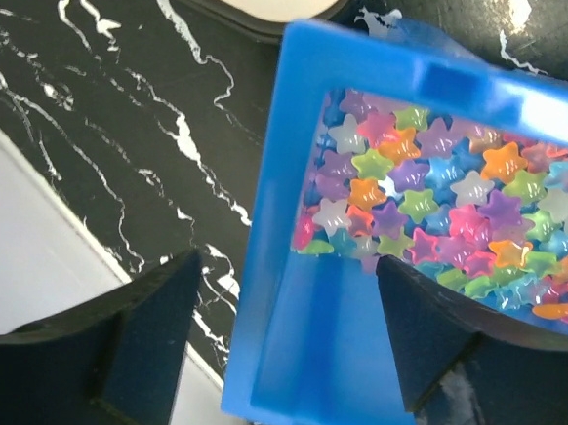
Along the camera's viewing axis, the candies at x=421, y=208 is 21 centimetres out.
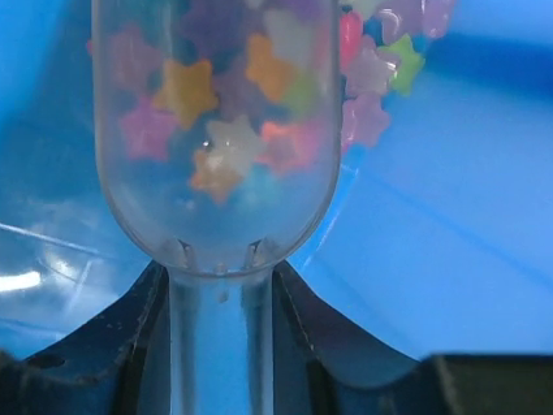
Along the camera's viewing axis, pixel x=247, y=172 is 13 centimetres out.
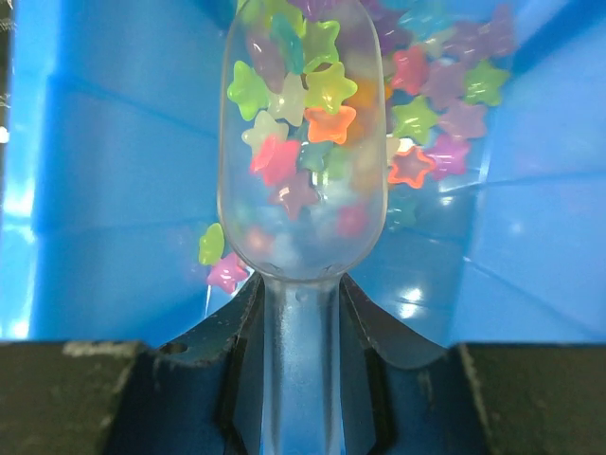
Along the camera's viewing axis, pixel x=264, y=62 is 13 centimetres out.
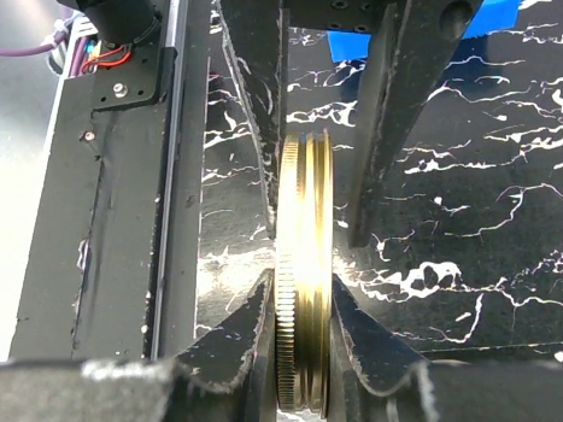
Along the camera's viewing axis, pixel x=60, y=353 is 38 centimetres out.
